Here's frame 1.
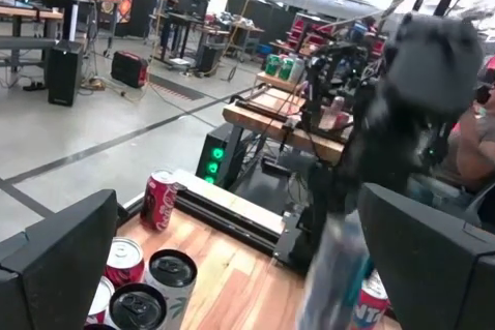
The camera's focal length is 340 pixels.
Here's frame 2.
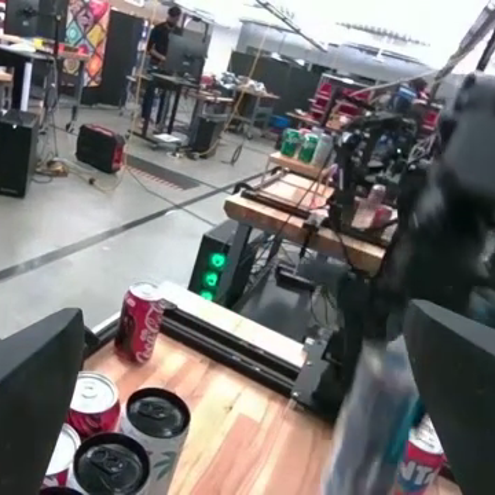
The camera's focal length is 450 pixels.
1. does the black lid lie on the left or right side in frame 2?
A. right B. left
B
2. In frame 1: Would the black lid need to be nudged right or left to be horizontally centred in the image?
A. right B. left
A
